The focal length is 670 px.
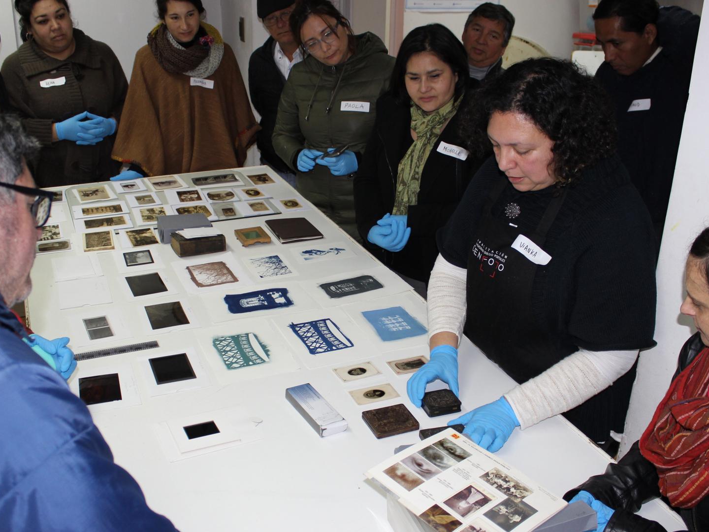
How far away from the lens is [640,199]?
181 centimetres

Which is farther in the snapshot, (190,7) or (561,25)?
(561,25)

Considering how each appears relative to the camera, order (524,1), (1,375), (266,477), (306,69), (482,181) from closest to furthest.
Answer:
(1,375) < (266,477) < (482,181) < (306,69) < (524,1)

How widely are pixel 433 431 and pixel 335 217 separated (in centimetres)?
198

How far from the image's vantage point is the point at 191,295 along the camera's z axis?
95.9 inches

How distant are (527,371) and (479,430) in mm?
396

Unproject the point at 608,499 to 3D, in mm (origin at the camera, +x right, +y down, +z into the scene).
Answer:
(574, 528, 1506)

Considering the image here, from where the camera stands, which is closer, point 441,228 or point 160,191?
point 441,228

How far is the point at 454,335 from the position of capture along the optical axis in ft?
6.76

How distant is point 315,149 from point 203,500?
2.32 m

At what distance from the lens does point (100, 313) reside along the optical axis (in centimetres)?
228

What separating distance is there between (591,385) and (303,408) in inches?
30.2

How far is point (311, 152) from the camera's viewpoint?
343 cm

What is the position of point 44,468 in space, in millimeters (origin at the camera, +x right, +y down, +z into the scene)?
(-405, 265, 875)

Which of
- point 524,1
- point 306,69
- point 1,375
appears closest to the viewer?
point 1,375

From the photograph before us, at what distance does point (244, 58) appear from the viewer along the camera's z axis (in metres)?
5.92

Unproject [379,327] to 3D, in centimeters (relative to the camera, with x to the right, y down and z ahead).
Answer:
(9, 21, 224)

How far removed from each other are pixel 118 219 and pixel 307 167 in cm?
97

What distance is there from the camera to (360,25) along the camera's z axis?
5390mm

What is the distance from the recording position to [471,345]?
217 centimetres

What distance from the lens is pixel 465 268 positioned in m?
2.21

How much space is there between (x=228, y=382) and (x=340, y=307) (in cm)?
58

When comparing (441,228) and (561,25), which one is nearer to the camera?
(441,228)
